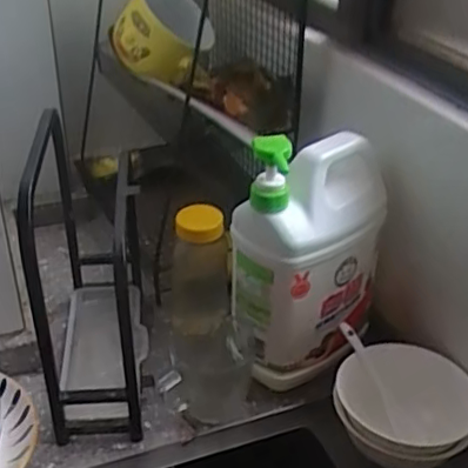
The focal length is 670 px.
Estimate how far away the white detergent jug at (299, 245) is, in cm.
61.6
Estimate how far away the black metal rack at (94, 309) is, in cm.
64.9
